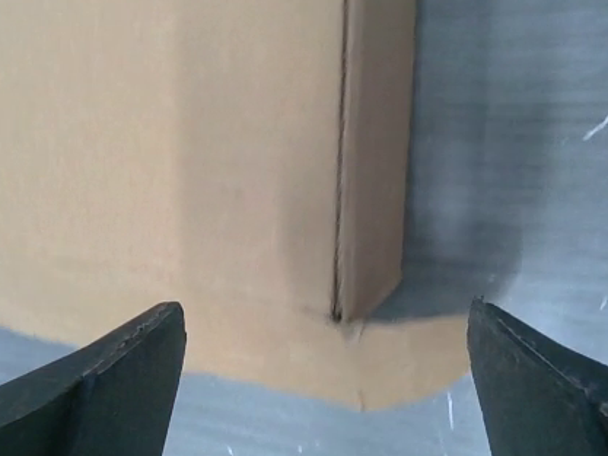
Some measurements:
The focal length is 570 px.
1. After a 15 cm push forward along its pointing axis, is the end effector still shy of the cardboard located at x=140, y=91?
no
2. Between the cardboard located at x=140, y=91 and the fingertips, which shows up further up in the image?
the cardboard located at x=140, y=91
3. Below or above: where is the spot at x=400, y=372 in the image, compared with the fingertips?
below
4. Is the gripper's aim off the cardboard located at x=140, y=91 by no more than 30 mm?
no
